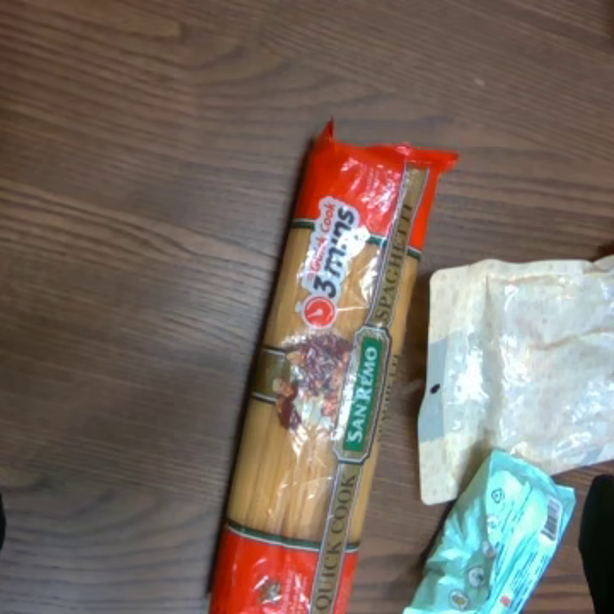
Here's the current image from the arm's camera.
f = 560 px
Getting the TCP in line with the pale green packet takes 14 cm right and 20 cm down.
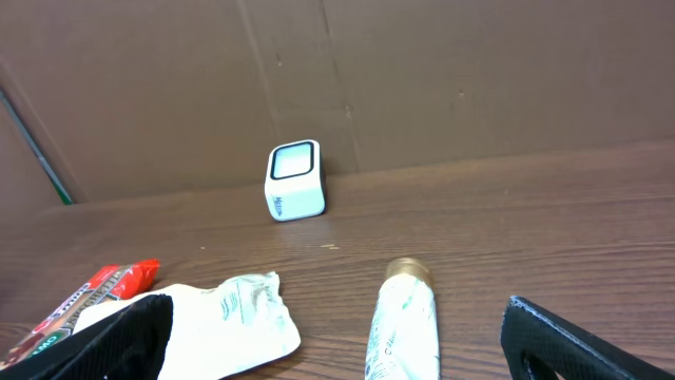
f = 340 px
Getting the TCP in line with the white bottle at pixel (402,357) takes 5 cm right and 13 cm down.
